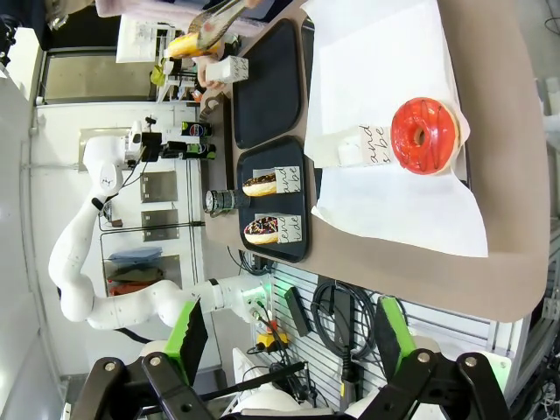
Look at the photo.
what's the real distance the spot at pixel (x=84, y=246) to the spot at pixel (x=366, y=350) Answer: Approx. 81.3 cm
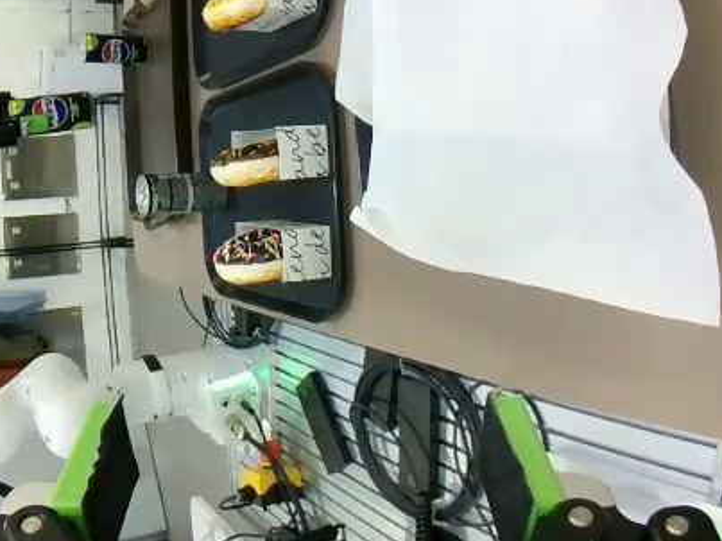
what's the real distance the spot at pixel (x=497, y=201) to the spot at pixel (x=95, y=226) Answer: Approx. 401.4 cm
